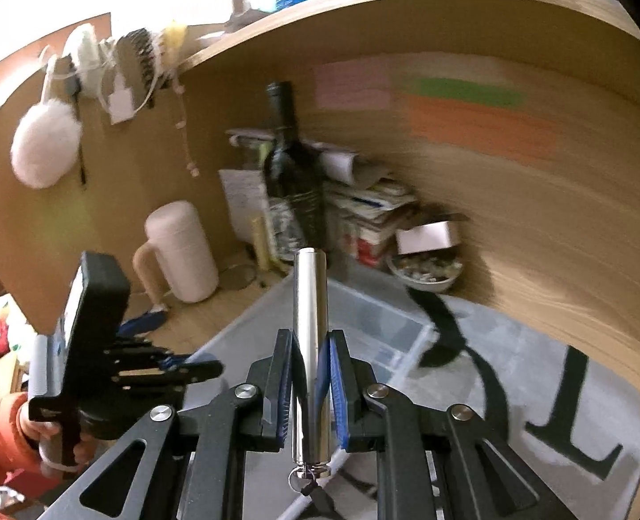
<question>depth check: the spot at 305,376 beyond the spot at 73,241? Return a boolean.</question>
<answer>False</answer>
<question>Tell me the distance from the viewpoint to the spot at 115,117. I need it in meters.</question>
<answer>Around 0.257 m.</answer>
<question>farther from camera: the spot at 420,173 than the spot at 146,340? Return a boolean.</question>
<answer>True</answer>
